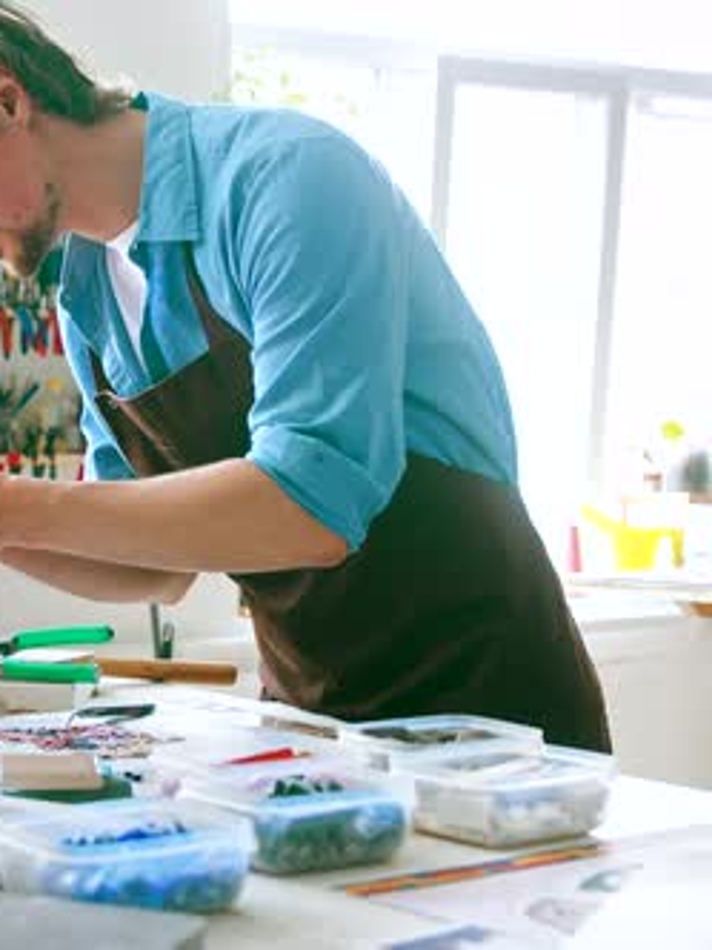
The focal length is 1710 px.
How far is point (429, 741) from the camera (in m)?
1.323
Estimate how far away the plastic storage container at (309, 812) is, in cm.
106.0
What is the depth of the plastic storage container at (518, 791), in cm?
113.3
